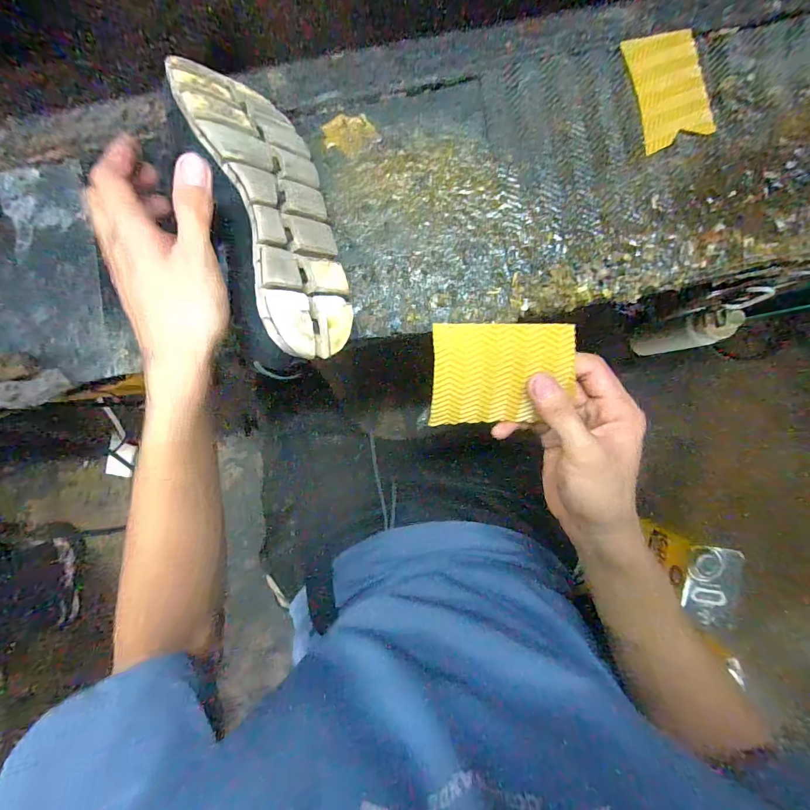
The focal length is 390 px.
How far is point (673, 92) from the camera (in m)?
0.367
